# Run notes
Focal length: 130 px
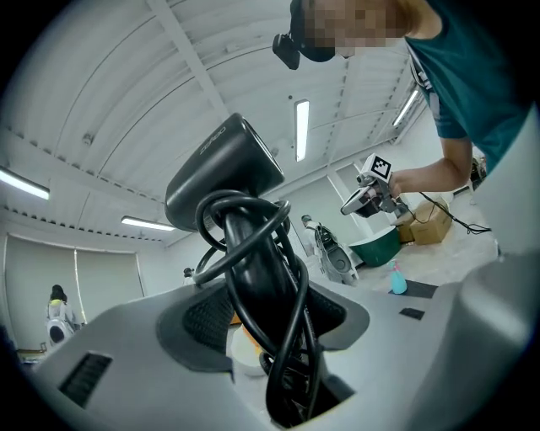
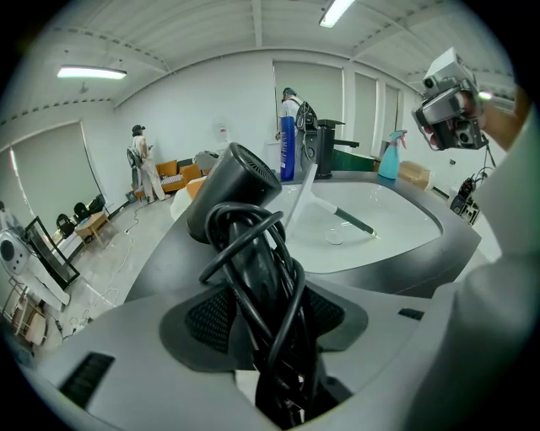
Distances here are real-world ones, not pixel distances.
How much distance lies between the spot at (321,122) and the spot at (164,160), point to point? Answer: It comes to 3.79 metres.
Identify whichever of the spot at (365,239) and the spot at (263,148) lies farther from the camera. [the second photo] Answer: I'd go with the spot at (263,148).
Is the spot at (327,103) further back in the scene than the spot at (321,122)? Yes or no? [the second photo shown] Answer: Yes
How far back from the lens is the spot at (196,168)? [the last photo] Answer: Approximately 2.46 metres.
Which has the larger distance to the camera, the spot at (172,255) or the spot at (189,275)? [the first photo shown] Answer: The spot at (172,255), by depth.
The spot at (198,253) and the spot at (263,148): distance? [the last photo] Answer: Estimated: 2.94 metres.
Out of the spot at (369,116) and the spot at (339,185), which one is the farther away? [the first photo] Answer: Farther: the spot at (339,185)
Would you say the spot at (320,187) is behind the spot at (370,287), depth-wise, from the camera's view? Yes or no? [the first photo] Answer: Yes
